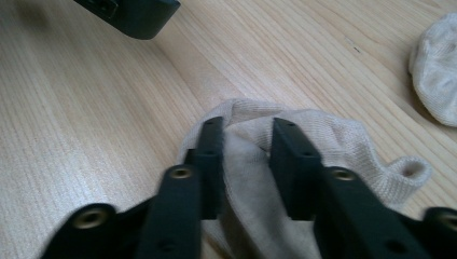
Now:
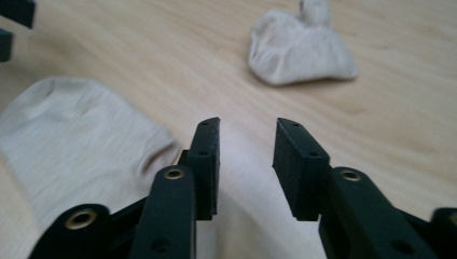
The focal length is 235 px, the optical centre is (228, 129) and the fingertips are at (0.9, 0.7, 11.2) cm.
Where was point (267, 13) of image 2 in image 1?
[448, 17]
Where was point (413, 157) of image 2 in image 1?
out of view
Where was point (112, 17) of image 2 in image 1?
out of view
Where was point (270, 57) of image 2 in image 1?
[453, 86]
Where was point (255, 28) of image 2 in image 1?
[433, 37]
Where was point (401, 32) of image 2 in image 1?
out of view
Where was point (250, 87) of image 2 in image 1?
[407, 118]
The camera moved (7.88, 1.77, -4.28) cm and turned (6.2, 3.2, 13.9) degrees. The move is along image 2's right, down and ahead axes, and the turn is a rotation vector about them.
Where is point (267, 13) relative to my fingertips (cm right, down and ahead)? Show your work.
Same point in image 1: (448, 17)
Lens distortion: small
With the camera's turn undone = (448, 17) rotated by (-6.2, -3.2, -13.9) degrees = (388, 8)
Disparity in x = 388 - 267 = 121 px
Pixels from centre = 388 - 228 = 160 px
Depth = (focal length * move right - pixels from centre * move ahead) / disparity = (235 * 7.88 - 160 * (-4.28)) / 121 = (1851.8 - (-684.8)) / 121 = 2536.6 / 121 = 21.0 cm
Right of the camera = (x - centre x) * depth / focal length = (267 - 228) * 21.0 / 235 = 3.5 cm
Down from the camera = (y - centre y) * depth / focal length = (13 - 129) * 21.0 / 235 = -10.4 cm
Offset = (right, down, depth) - fingertips = (3.5, -10.4, 21.0) - (0.9, 0.7, 11.2) = (2.6, -11.1, 9.8) cm
Between the fingers? no
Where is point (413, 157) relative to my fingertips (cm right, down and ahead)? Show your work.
Same point in image 1: out of view, so can't triangulate
Depth by eye ~ 15.4 cm
Right of the camera ~ 12.3 cm
Down from the camera ~ 1.8 cm
Offset = (right, down, depth) - fingertips = (12.3, 1.8, 15.4) - (0.9, 0.7, 11.2) = (11.4, 1.1, 4.2) cm
Between the fingers? no
